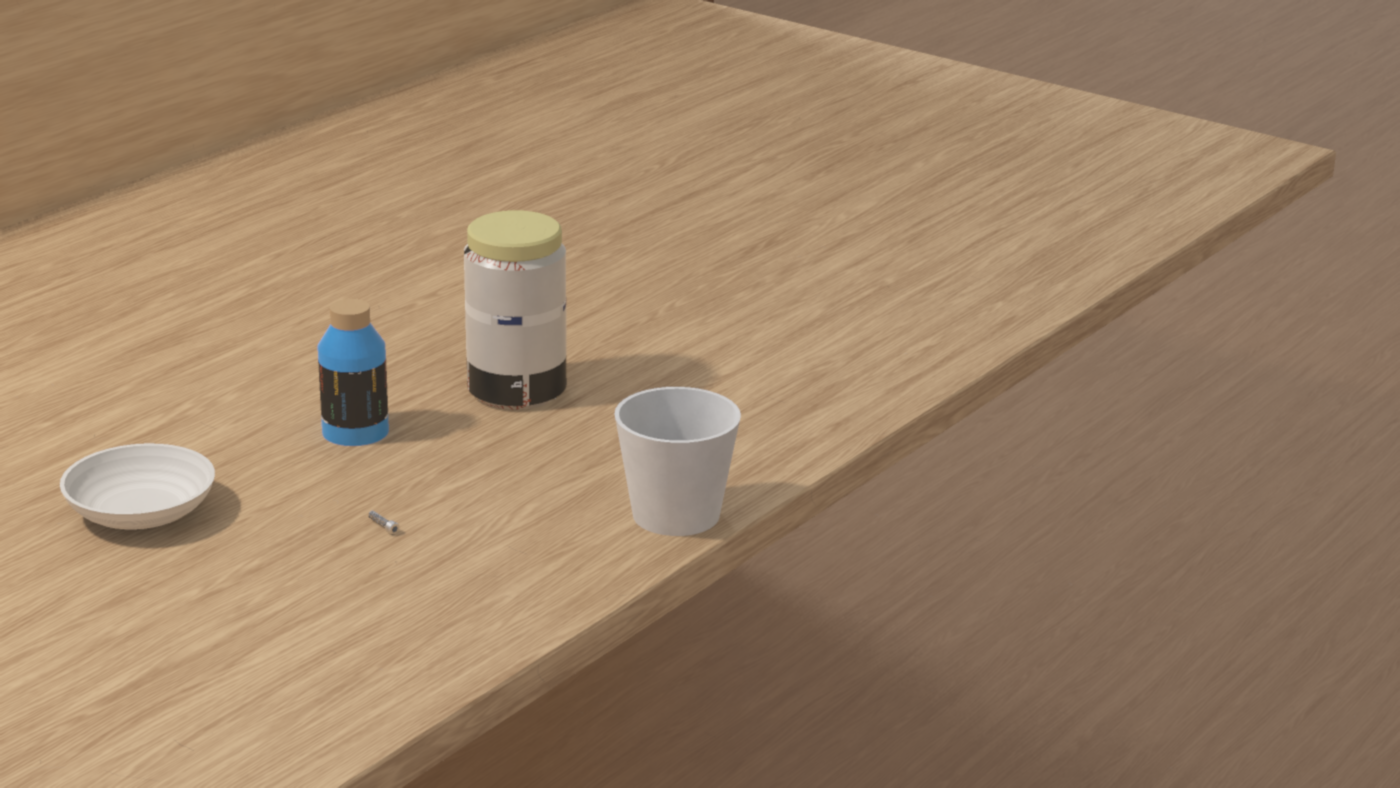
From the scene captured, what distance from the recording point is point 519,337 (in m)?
1.96

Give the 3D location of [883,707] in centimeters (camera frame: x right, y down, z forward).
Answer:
(21.6, 36.8, 296.0)

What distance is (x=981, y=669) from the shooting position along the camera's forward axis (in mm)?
3039

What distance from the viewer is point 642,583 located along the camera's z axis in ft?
5.74

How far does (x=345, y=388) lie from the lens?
191.0 cm

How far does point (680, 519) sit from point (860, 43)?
1177 millimetres

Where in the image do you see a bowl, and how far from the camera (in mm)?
(137, 485), 1857 mm

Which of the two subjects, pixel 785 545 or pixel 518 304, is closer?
pixel 518 304

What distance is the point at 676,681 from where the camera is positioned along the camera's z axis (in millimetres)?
3003

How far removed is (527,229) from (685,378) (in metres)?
0.19

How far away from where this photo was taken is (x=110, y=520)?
5.828 feet

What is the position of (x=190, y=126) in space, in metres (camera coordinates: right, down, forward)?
(-0.500, -0.262, 2.471)

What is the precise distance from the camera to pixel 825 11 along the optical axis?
544.0cm

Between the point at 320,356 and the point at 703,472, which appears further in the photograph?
the point at 320,356

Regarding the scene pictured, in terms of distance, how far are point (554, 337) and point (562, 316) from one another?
0.059 ft

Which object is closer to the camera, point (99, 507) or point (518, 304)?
point (99, 507)

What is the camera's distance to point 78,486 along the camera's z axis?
1831mm

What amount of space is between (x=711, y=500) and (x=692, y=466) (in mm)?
40

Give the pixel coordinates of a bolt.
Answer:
[384, 522]
